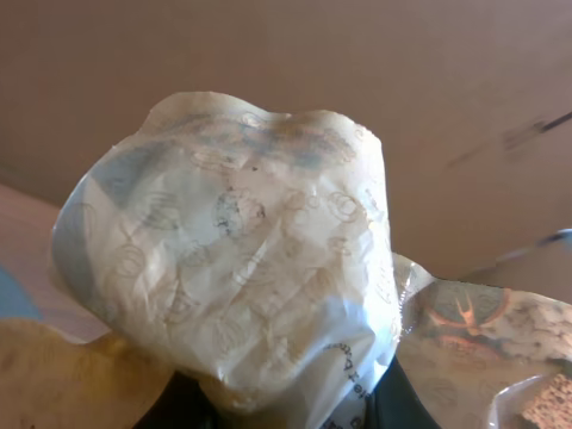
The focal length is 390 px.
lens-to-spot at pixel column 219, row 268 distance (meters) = 0.074
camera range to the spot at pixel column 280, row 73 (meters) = 0.489
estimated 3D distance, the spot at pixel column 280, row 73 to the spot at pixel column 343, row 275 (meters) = 0.457
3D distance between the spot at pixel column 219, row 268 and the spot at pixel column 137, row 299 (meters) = 0.016
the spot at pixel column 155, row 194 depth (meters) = 0.077
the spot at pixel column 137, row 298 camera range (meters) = 0.071
